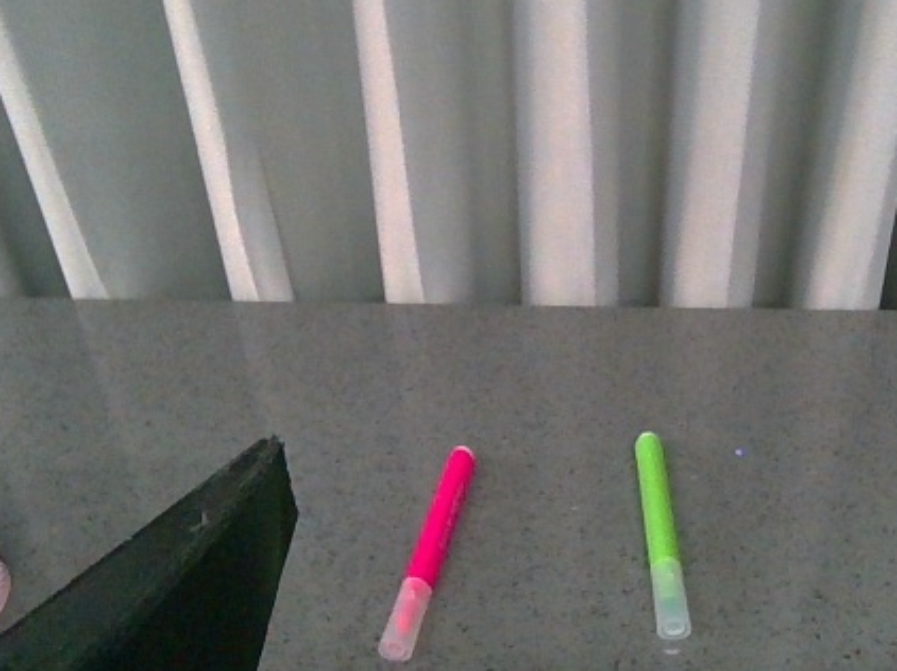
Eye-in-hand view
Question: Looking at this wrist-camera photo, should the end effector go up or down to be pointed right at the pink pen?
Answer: Down

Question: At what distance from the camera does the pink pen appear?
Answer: 16.4 inches

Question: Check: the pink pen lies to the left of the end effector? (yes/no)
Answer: Yes

